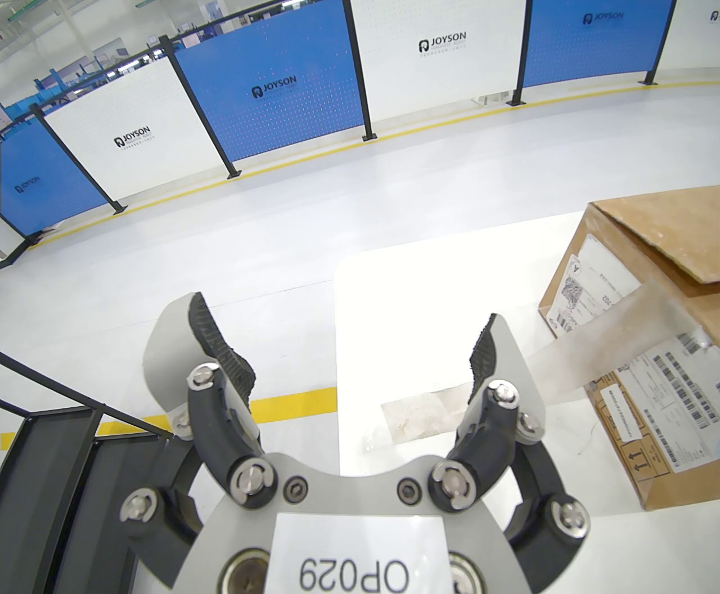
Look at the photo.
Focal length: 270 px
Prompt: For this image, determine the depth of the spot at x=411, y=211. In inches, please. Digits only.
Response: 67.1

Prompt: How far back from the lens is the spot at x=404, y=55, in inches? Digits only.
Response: 85.9

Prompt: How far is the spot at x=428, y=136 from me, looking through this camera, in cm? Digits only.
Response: 239.9

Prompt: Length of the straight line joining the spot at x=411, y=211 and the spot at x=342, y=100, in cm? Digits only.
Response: 152.8

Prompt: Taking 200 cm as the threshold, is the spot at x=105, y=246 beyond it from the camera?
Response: yes

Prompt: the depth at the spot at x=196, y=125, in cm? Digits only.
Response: 240.9

